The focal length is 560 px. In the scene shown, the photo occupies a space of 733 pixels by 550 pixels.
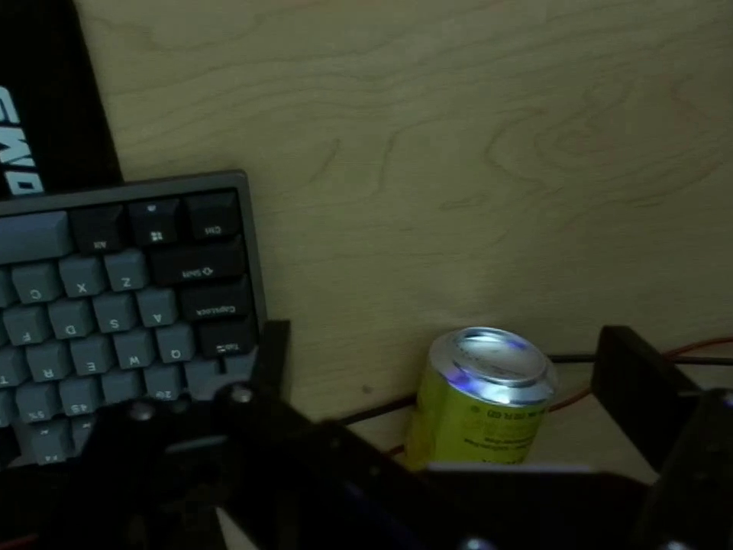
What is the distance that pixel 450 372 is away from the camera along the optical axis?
0.28 meters

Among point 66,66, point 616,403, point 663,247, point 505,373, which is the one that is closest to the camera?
point 616,403

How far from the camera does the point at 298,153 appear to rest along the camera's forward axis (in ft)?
0.89

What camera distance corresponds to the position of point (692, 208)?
0.32 metres

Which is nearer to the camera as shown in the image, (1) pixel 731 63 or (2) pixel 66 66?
(2) pixel 66 66

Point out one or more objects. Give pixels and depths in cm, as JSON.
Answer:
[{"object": "keyboard", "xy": [54, 321], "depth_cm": 25.0}, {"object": "desk", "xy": [437, 176], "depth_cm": 28.7}, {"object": "can", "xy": [482, 412], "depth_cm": 27.2}]

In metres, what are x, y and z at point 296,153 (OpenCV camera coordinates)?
(-0.034, -0.059, 0.270)

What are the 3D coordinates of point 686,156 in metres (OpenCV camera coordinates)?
(0.171, -0.063, 0.307)

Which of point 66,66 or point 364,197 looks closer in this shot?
point 66,66

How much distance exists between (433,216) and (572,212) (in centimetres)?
7.8

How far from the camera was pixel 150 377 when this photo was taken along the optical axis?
26.7 cm

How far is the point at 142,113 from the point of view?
251 millimetres

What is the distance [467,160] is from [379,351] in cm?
11.6

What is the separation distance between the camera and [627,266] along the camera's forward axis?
0.33 metres

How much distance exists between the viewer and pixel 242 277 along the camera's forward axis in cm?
26.3

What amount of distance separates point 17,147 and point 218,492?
0.685ft

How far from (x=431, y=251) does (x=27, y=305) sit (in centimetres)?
19.9

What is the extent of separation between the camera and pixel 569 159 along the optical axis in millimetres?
295
